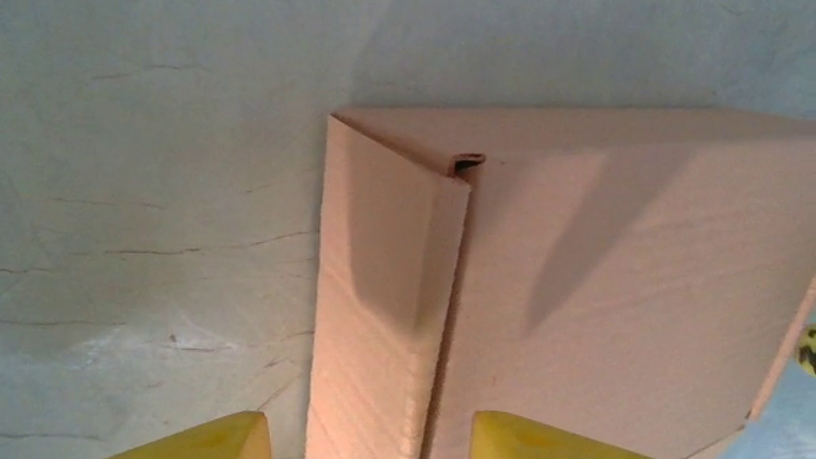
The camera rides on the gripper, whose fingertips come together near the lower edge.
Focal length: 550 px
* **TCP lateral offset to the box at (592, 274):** 1.7 inches to the right
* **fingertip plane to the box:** 0.9 inches
